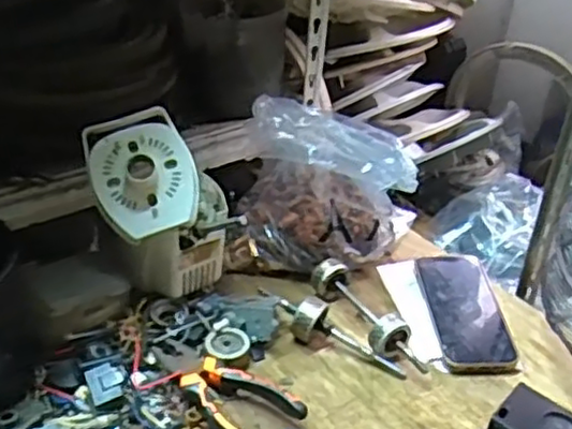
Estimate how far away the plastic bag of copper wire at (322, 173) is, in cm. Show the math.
Edges: (249, 189), (416, 189)
Real size: about 19.0 cm
Size in pixels = 416 - 249 = 167 px
Focal length: about 720 px
Depth = focal length * real size / size in pixels = 720 * 19.0 / 167 = 81.9 cm
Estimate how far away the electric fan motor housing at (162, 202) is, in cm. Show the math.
Edges: (121, 117), (204, 289)
Real size: about 20.1 cm
Size in pixels = sqrt((204 - 121)^2 + (289 - 117)^2) = 191 px
Depth = focal length * real size / size in pixels = 720 * 20.1 / 191 = 75.8 cm
